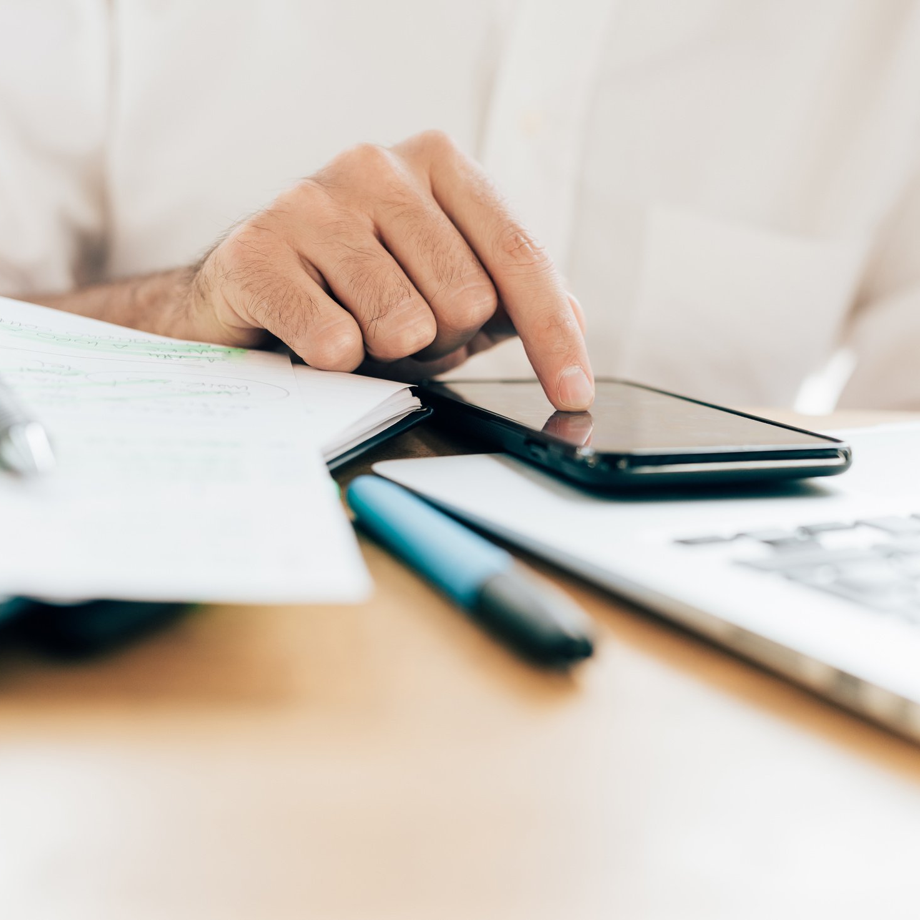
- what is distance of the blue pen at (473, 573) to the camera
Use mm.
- From the viewpoint of this photo, the blue pen at (473, 573) is 226 millimeters away.
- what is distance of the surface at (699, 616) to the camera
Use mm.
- From the viewpoint of this photo, the surface at (699, 616) is 224 millimeters away.
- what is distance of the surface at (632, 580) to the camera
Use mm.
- From the viewpoint of this photo, the surface at (632, 580) is 236 millimeters away.
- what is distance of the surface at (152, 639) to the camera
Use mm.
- From the viewpoint of this photo, the surface at (152, 639) is 211 millimeters away.
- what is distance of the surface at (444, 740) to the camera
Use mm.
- From the viewpoint of this photo, the surface at (444, 740) is 190 millimeters away.
